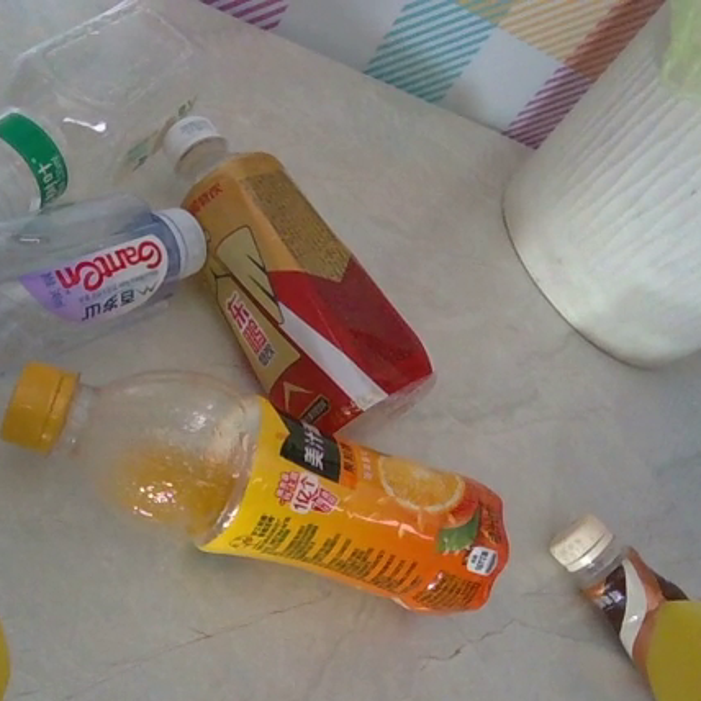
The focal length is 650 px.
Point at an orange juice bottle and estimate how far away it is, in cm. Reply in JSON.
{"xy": [184, 451], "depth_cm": 22.1}
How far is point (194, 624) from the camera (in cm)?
24.7
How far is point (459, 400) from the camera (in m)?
0.397
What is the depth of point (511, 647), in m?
0.322
